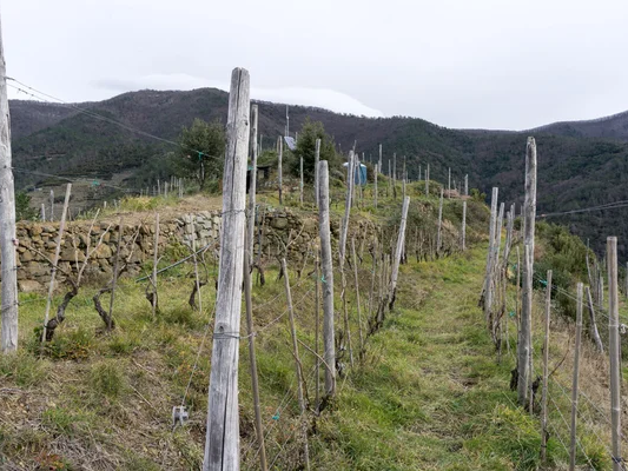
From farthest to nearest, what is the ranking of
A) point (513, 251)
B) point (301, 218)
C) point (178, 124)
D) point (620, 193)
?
point (178, 124), point (620, 193), point (513, 251), point (301, 218)

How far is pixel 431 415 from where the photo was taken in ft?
17.3

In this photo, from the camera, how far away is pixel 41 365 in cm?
424

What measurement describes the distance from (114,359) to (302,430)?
2152mm

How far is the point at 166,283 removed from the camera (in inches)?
342

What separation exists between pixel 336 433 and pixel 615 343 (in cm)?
240

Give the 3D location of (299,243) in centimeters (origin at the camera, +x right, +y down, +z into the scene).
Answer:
(-42, 22, 1360)

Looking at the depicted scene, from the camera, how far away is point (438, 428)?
4974mm

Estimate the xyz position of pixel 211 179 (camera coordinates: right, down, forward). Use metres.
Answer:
(-4.85, -2.64, 21.97)

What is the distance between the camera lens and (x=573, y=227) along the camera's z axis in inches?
1391

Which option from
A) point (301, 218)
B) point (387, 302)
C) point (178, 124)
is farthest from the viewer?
point (178, 124)

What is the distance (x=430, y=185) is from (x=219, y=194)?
17.0m

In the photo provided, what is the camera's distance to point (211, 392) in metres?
2.55

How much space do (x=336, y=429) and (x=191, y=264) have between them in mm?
6459

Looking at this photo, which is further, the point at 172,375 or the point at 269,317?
the point at 269,317

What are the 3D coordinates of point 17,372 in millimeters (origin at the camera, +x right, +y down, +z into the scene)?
(-2642, 1221, 4080)

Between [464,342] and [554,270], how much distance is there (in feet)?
30.1

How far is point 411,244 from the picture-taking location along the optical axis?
1724cm

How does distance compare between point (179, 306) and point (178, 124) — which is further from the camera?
point (178, 124)

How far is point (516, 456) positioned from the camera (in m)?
4.40

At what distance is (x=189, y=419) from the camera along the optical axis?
168 inches

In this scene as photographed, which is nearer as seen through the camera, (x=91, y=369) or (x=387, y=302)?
(x=91, y=369)

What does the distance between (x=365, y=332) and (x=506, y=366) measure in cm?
221
